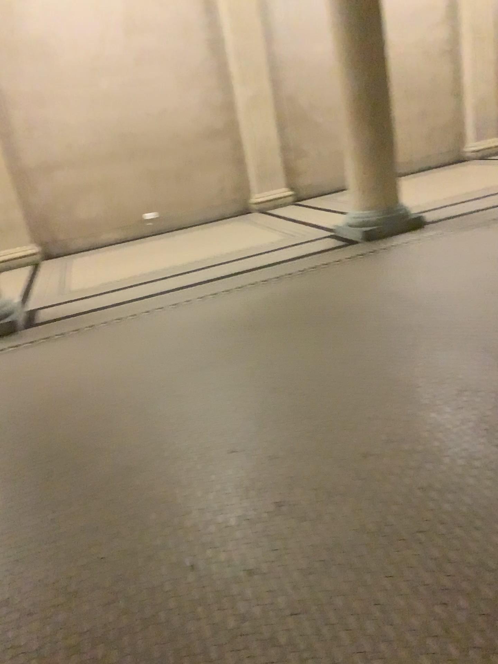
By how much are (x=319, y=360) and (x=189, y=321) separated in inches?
58.4

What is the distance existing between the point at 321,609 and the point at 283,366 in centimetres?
176

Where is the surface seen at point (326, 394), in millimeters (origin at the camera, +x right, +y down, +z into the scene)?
(409, 359, 2855)

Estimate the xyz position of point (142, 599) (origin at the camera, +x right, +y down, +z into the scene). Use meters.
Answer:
(-0.34, 0.89, 1.80)

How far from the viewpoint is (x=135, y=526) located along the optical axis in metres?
2.15

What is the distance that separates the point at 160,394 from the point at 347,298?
1715 mm

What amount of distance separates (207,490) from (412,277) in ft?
9.11

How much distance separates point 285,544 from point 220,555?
23 centimetres

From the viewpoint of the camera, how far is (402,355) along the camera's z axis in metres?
3.10

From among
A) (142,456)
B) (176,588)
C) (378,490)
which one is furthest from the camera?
(142,456)

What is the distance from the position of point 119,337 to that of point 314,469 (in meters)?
2.52

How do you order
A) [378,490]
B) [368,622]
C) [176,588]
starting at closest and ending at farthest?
[368,622]
[176,588]
[378,490]

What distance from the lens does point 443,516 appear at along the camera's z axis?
6.23 ft

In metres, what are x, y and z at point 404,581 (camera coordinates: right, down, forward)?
(0.48, 0.78, 1.68)

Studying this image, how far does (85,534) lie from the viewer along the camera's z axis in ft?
7.07

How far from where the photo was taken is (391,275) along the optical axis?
4551 mm

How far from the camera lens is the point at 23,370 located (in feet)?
13.3

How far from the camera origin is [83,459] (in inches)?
106

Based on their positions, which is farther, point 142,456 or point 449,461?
point 142,456

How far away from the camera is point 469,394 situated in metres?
2.60

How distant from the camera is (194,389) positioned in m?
3.22

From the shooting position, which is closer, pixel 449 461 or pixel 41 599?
pixel 41 599

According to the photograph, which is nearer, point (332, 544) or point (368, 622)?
point (368, 622)
